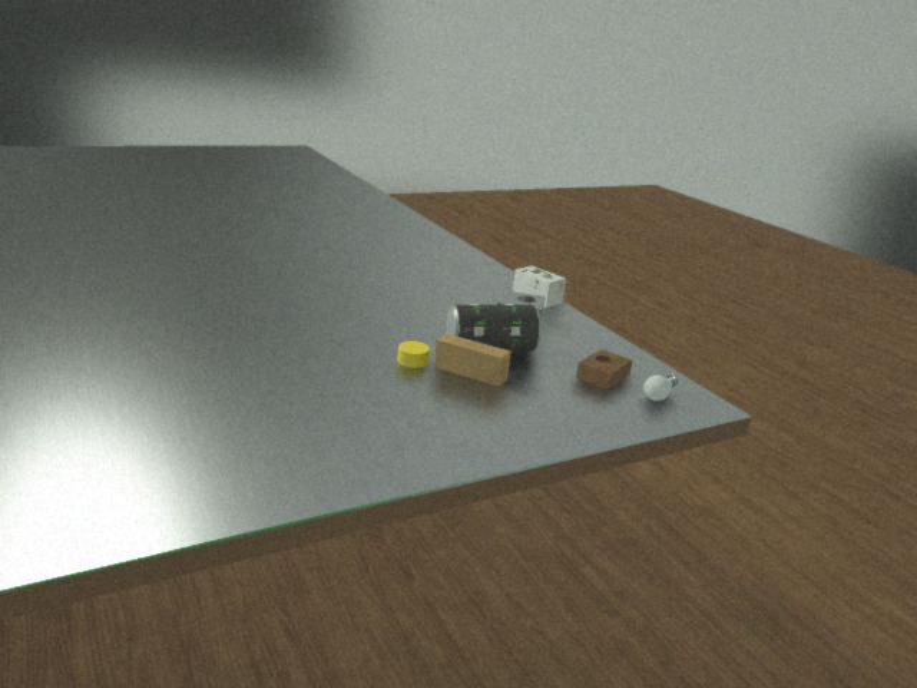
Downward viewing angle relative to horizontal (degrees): 24
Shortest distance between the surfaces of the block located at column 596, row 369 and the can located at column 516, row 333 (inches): 2.7
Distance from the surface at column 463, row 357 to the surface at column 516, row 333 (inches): 3.8
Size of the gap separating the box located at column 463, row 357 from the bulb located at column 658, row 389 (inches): 6.9
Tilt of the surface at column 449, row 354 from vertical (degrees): 0
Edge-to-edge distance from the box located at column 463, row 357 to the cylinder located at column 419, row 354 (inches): 0.5
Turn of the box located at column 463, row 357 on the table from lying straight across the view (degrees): 26
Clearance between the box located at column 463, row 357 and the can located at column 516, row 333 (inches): 0.5
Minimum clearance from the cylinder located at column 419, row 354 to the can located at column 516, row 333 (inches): 1.4
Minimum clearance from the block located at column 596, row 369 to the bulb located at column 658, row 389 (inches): 1.6
